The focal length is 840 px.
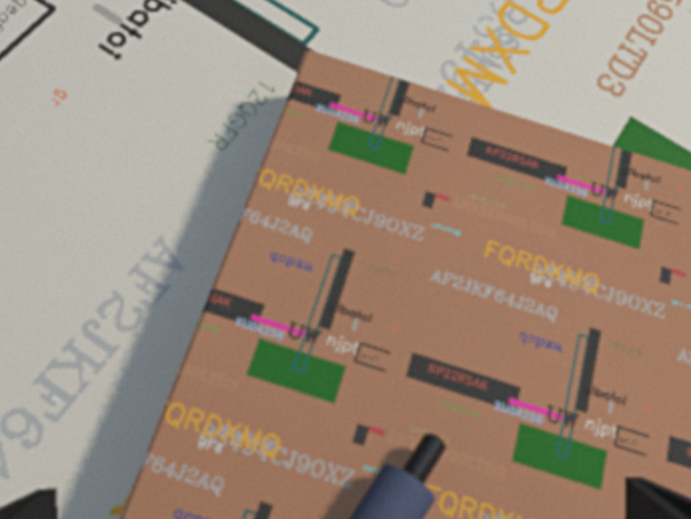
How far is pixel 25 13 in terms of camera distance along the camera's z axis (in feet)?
0.78

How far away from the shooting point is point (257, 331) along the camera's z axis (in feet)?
0.61

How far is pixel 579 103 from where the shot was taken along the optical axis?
0.813 ft

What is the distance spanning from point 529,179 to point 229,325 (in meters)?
0.08

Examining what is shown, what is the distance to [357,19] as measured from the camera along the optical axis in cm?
25.1

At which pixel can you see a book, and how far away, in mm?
(453, 333), 192 mm

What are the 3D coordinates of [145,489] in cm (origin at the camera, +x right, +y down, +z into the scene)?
(-4.1, 4.7, 17.0)

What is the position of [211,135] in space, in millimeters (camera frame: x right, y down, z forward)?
(-37, -34, 229)

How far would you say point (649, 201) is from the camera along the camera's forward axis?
21.3 cm

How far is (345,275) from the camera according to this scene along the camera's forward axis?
195 millimetres

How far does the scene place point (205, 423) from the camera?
0.581ft

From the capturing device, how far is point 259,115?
0.765ft
